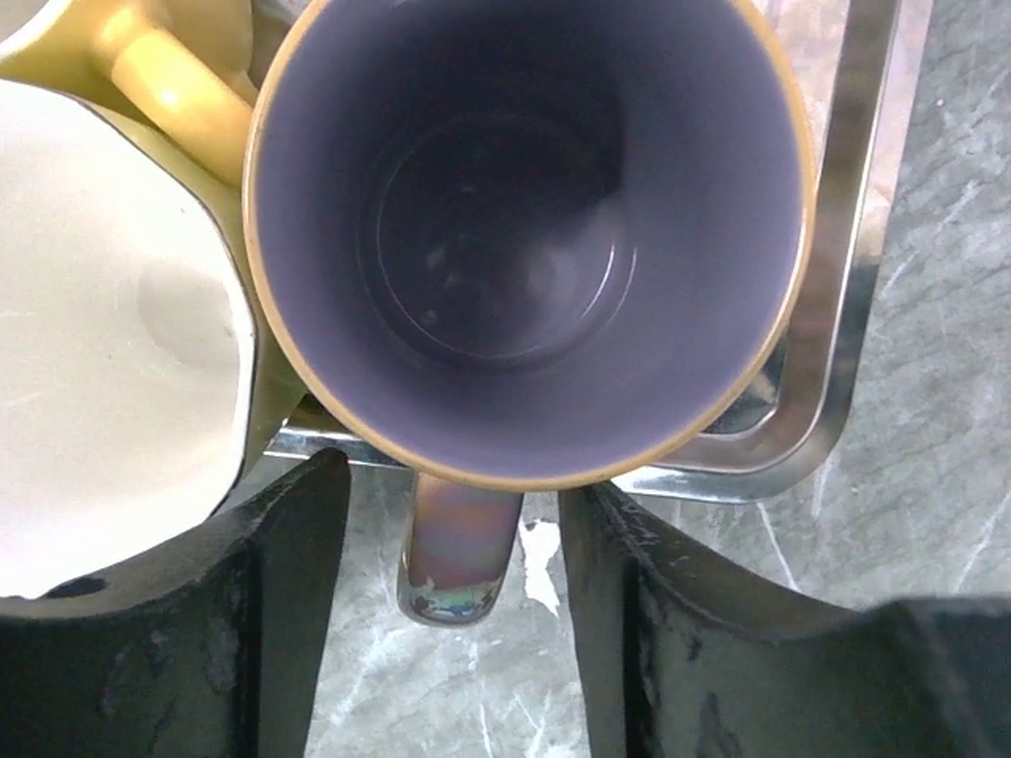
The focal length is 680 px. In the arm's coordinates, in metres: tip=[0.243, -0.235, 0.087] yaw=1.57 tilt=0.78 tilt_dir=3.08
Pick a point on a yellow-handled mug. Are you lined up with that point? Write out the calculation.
Yellow-handled mug: pixel (149, 56)
Going straight down, the gripper lands at: (452, 463)
Gap right in the picture ≈ -0.053 m
Gap up in the picture ≈ 0.077 m
Picture right, in the arm's axes = (cos(yaw), sin(yaw)) = (cos(1.57), sin(1.57)) = (0.001, 1.000)
Picture up, in the arm's axes = (-sin(yaw), cos(yaw)) = (-1.000, 0.001)
Move = gap right * picture right + gap up * picture up = -0.053 * (0.001, 1.000) + 0.077 * (-1.000, 0.001) = (-0.077, -0.053) m
New position = tip + move = (0.243, -0.235) + (-0.077, -0.053) = (0.166, -0.288) m
Distance to move = sqrt((-0.077)^2 + (-0.053)^2) = 0.093 m
Lined up (within 0.02 m)? 0.093 >= 0.02, so no
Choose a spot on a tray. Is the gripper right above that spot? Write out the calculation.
Tray: pixel (852, 40)
Going straight down, the gripper lands at: (452, 463)
Gap right in the picture ≈ 0.123 m
Gap up in the picture ≈ 0.118 m
Picture right, in the arm's axes = (cos(yaw), sin(yaw)) = (cos(1.57), sin(1.57)) = (0.001, 1.000)
Picture up, in the arm's axes = (-sin(yaw), cos(yaw)) = (-1.000, 0.001)
Move = gap right * picture right + gap up * picture up = 0.123 * (0.001, 1.000) + 0.118 * (-1.000, 0.001) = (-0.118, 0.123) m
New position = tip + move = (0.243, -0.235) + (-0.118, 0.123) = (0.125, -0.112) m
Distance to move = sqrt((-0.118)^2 + 0.123^2) = 0.170 m
Lined up (within 0.02 m)? 0.170 >= 0.02, so no
